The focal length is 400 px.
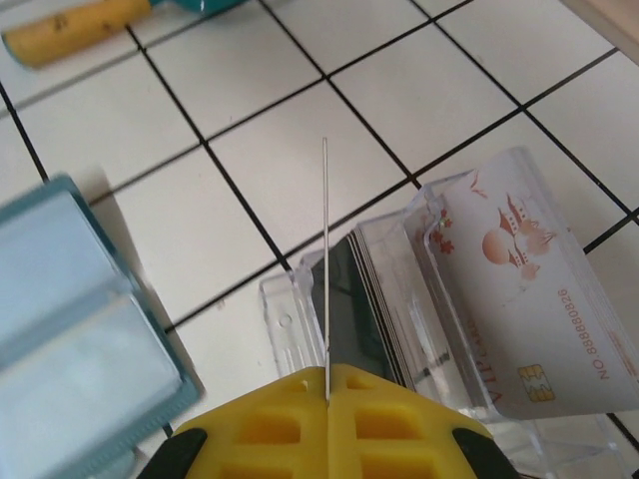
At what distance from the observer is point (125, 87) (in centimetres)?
28.2

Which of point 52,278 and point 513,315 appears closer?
point 513,315

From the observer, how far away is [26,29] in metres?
0.268

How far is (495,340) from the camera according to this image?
0.454 ft

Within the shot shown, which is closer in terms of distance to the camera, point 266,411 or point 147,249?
point 266,411

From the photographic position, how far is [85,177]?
258 millimetres

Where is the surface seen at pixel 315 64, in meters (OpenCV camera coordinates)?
(-0.003, -0.132, 0.290)

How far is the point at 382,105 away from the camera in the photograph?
27.7 centimetres

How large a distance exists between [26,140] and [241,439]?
0.295 m

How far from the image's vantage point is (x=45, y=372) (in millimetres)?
205

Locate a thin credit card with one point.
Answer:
[325, 249]

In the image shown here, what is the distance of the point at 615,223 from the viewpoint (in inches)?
9.69

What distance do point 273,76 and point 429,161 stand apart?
128 millimetres

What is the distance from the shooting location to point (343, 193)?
0.832 feet

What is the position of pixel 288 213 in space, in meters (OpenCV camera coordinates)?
(-0.020, -0.019, 0.249)

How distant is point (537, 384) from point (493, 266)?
40mm

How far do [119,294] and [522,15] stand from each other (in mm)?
353

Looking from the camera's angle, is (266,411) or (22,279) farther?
(22,279)

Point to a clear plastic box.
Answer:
[300,309]
